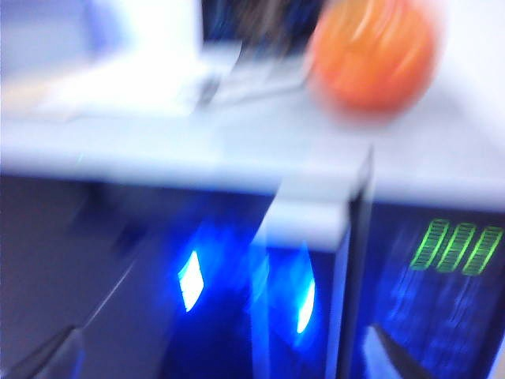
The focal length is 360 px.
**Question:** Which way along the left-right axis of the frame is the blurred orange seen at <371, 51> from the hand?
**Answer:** right

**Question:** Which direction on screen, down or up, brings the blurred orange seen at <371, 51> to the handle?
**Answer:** down

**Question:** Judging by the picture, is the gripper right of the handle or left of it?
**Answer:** left

